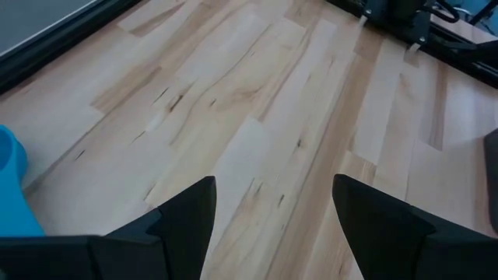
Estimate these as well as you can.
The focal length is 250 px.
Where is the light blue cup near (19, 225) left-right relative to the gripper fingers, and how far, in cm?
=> Left 18.5 centimeters.
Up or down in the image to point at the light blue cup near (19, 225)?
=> Down.
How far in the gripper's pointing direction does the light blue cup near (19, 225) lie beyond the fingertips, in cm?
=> Approximately 5.8 centimeters.
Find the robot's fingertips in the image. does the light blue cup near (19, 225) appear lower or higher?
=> Lower.
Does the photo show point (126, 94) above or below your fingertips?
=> Above.
